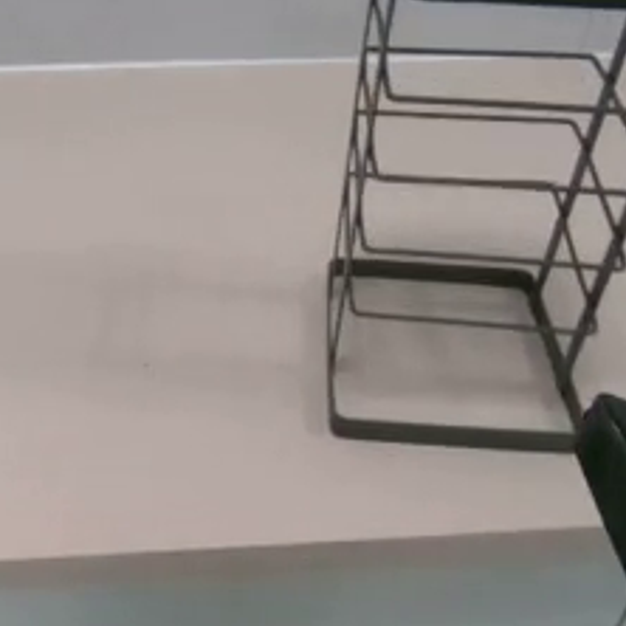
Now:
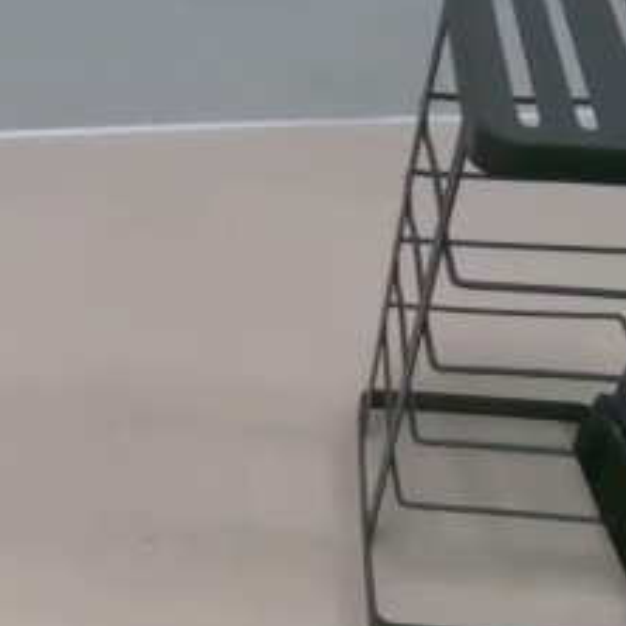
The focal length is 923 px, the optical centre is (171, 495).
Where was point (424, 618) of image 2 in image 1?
[376, 415]
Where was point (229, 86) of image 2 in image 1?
[218, 27]
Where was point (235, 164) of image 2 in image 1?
[223, 95]
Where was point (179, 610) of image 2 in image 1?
[167, 416]
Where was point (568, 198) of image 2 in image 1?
[523, 123]
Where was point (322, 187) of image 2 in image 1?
[301, 113]
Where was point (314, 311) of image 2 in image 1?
[290, 206]
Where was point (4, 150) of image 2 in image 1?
[12, 83]
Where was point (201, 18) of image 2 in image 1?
out of view
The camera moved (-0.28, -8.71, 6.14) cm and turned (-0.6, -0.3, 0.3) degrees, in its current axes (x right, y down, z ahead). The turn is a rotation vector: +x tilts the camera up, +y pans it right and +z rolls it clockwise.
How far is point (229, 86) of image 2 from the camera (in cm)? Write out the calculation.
In image 1: (218, 27)
Lens distortion: small
Corrected for the turn = (218, 27) rotated by (0.6, 0.3, -0.3) degrees = (221, 14)
Disparity in y = 14 - 86 = -72 px
Pixels from centre = 14 - 495 = -481 px
Depth = (focal length · move down - pixels from centre · move ahead) / disparity = (923 · (-8.71) - (-481) · 6.14) / (-72) = (-8039.33 - (-2953.34)) / (-72) = -5085.99 / (-72) = 70.6 cm
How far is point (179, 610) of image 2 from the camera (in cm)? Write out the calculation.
In image 1: (167, 416)
Lens distortion: small
Corrected for the turn = (167, 416) rotated by (0.6, 0.3, -0.3) degrees = (171, 406)
Disparity in y = 406 - 610 = -204 px
Pixels from centre = 406 - 495 = -89 px
Depth = (focal length · move down - pixels from centre · move ahead) / disparity = (923 · (-8.71) - (-89) · 6.14) / (-204) = (-8039.33 - (-546.46)) / (-204) = -7492.87 / (-204) = 36.7 cm
